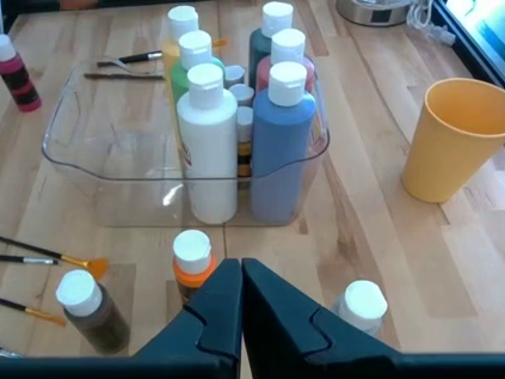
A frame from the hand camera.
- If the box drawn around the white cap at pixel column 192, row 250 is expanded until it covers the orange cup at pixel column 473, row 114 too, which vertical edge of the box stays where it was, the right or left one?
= left
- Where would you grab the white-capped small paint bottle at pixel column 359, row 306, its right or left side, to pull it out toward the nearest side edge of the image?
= right
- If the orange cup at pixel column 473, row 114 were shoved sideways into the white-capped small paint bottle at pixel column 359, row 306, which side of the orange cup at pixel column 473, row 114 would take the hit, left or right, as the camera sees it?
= left
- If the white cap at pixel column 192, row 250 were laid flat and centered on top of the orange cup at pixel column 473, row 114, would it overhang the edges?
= no
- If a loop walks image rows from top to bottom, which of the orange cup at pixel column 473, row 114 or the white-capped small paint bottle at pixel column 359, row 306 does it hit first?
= the orange cup
